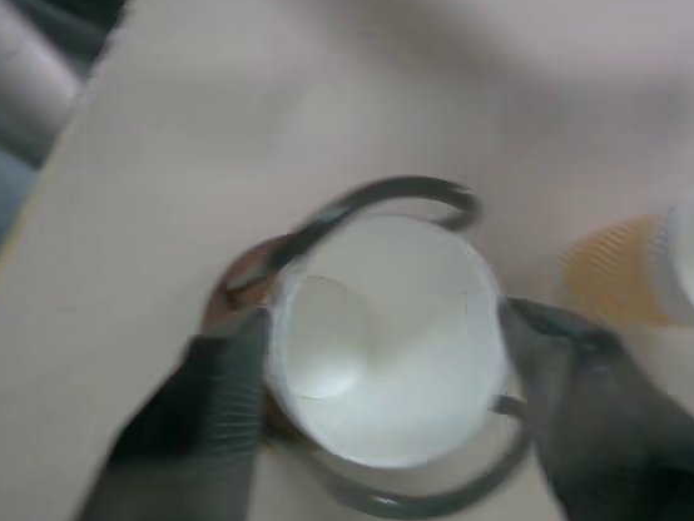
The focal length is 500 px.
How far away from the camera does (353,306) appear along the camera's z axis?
23.2 cm

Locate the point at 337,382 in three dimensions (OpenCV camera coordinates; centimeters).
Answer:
(-0.4, 5.4, 22.0)

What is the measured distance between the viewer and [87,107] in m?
0.232

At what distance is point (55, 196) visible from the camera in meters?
0.222

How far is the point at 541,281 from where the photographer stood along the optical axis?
0.305 meters

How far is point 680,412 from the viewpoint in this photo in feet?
0.213

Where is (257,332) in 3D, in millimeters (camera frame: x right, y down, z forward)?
(-17, 13, 91)

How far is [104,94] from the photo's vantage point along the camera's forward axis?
236 mm

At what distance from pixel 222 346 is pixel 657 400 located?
0.204 ft

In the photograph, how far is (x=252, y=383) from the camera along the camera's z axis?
0.272ft

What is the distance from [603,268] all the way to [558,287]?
4.8 cm

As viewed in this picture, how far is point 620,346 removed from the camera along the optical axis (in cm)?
7.3

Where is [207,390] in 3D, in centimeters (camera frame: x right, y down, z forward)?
(-2.0, 1.8, 6.8)

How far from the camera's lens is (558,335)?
0.079 meters
